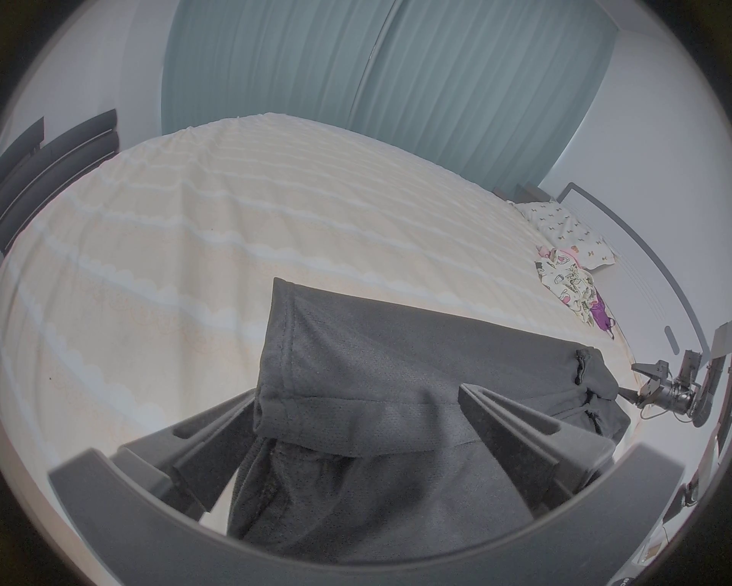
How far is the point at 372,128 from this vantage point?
3.678 ft

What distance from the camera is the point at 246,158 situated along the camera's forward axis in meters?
0.29

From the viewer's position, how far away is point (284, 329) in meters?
0.12

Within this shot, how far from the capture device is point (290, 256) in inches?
6.74

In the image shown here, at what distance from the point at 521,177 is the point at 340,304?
6.806 ft

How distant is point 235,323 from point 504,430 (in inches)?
6.05

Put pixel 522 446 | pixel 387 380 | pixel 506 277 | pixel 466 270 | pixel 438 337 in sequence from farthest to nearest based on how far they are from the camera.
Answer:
pixel 506 277 → pixel 466 270 → pixel 438 337 → pixel 387 380 → pixel 522 446

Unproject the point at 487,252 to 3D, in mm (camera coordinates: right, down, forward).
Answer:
(238, -79, 344)

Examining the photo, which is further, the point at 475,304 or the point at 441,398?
the point at 475,304

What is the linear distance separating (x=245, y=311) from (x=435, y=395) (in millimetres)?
142

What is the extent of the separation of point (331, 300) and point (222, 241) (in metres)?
0.12

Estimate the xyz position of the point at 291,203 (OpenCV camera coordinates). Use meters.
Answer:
(-0.093, -0.113, 0.228)

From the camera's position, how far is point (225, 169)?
0.24m

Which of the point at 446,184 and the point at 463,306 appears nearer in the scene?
the point at 463,306

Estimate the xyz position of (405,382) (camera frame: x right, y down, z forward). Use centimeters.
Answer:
(2.5, 5.7, 11.8)

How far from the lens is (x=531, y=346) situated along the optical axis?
0.627 ft

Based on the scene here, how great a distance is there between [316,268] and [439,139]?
1563 mm

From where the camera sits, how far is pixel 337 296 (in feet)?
0.53

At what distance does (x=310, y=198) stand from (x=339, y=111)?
134.0 cm

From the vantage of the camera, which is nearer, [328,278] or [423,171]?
[328,278]

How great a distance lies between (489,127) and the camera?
3.351 ft

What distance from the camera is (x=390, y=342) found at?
13.7 cm

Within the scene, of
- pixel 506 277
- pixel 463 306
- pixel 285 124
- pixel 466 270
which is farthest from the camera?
pixel 285 124
